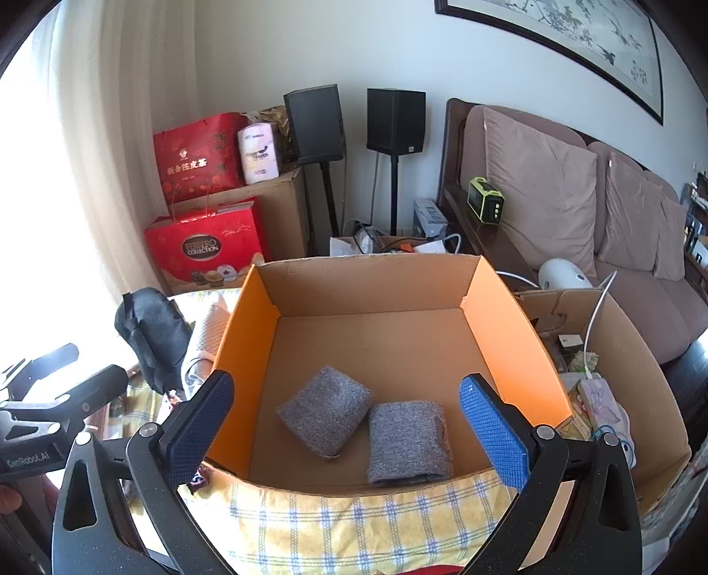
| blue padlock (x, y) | Not in this picture. |
| range to the spot at pixel x=196, y=376 | 202 mm. |
| pixel of the orange cardboard box | x=509, y=327 |
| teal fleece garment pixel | No teal fleece garment in view. |
| the spot at pixel x=537, y=144 depth value | 637 mm. |
